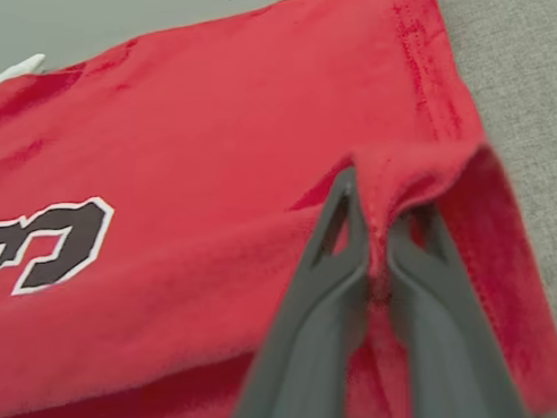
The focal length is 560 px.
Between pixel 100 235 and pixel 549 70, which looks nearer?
pixel 549 70

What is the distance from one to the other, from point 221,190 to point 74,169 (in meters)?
0.084

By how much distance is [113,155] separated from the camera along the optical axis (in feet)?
0.826

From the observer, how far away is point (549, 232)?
0.147 m

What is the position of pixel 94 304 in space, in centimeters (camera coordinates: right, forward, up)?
(-3.9, 13.1, -2.0)

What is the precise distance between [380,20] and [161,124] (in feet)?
0.352

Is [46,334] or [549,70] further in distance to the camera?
[549,70]

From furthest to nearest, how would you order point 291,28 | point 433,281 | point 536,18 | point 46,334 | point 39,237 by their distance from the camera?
point 291,28 > point 39,237 > point 536,18 > point 46,334 > point 433,281

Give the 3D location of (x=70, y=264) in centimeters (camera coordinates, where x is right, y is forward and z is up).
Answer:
(-7.2, 21.3, -1.9)

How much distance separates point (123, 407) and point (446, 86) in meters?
0.139

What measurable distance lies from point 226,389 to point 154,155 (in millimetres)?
124

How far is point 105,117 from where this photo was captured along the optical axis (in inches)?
10.94

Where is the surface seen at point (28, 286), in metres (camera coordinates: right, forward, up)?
(-0.086, 0.212, -0.026)

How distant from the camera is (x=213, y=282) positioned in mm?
125

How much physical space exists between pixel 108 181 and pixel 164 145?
26 mm

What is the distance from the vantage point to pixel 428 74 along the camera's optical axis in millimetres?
200

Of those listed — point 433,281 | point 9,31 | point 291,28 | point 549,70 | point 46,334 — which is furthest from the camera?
point 9,31

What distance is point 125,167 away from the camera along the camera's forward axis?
24.2 cm

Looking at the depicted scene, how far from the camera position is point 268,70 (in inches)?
9.85

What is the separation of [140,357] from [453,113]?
12.1 cm

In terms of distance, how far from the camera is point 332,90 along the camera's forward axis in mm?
221

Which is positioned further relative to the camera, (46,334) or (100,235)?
(100,235)

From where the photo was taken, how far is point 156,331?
0.127 meters
